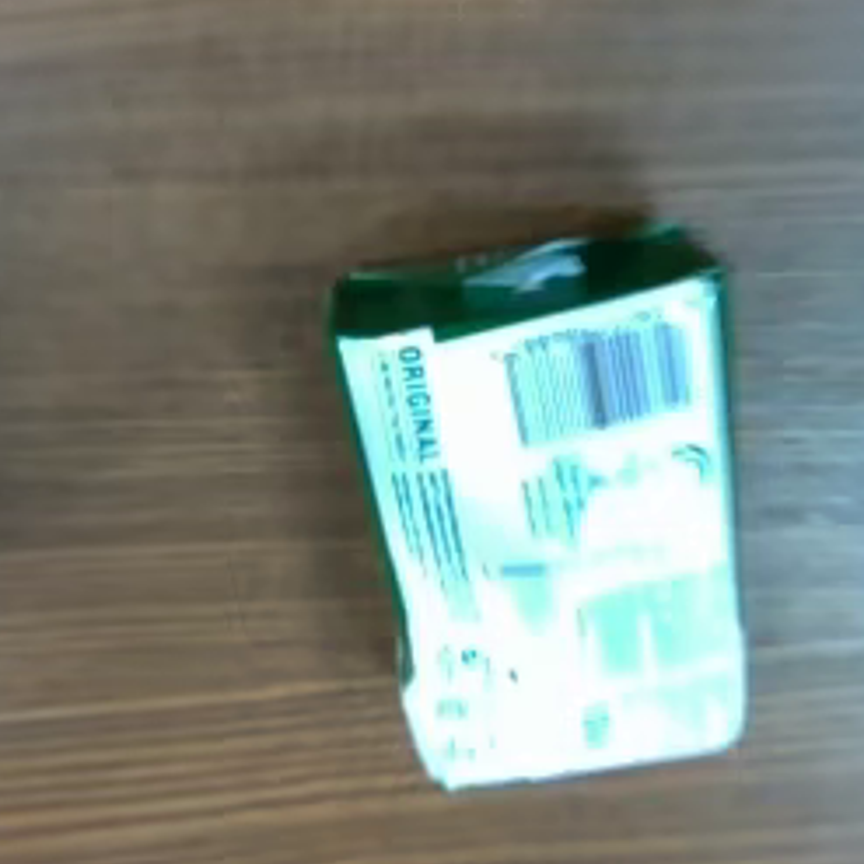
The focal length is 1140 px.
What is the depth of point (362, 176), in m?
0.168
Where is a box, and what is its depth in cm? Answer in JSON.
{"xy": [529, 358], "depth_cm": 15.2}
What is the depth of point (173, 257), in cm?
17.1
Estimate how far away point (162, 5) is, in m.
0.155
